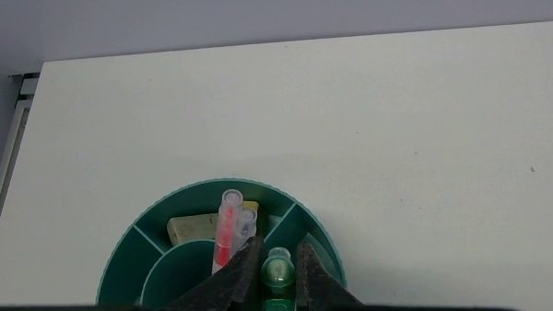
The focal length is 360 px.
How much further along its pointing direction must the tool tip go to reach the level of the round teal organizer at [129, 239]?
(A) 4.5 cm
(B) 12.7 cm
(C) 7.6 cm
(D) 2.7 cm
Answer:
A
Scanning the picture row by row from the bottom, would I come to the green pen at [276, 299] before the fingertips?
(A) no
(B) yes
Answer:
B
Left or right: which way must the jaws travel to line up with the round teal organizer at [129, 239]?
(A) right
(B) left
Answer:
B
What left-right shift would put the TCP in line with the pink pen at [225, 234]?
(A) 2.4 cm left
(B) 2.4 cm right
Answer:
A
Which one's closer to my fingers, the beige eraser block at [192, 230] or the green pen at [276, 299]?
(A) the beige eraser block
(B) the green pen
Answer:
B
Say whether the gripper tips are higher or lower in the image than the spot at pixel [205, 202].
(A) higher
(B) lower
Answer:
B
